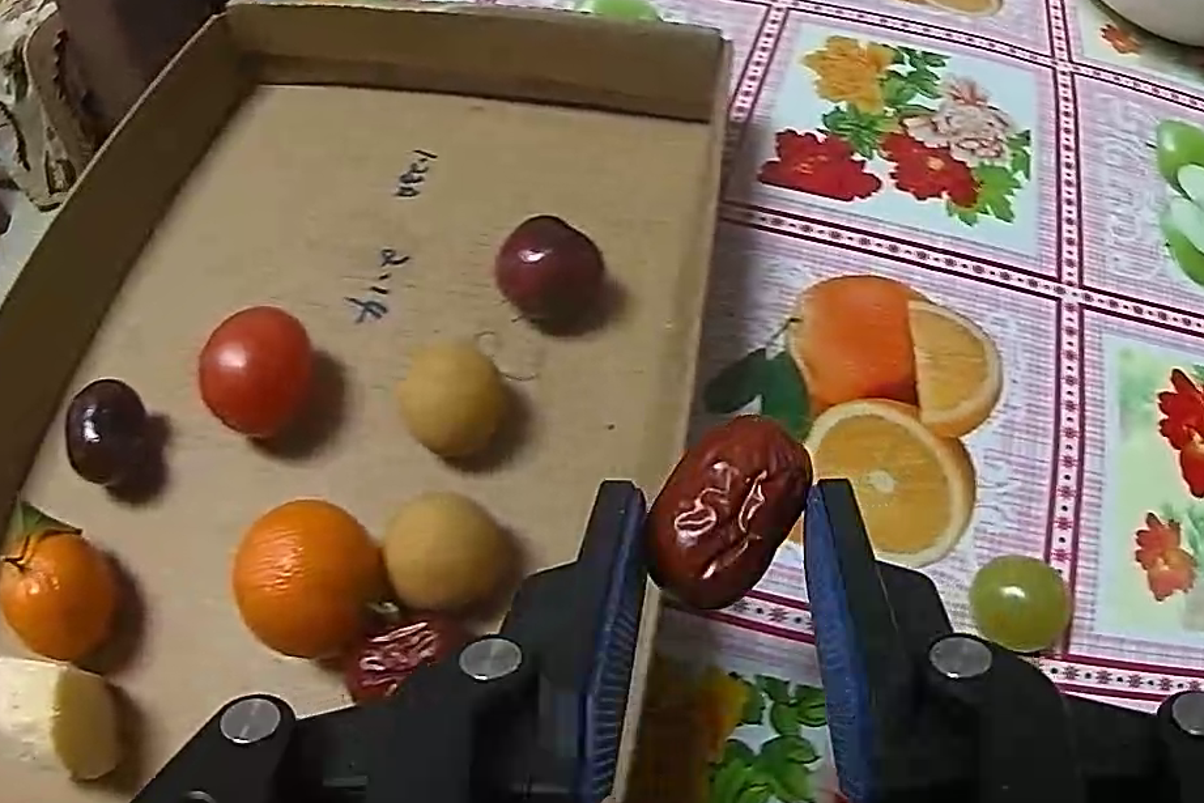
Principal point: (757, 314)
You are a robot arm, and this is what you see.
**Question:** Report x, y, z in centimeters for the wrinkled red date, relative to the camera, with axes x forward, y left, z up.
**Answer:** (11.1, -0.1, -3.3)

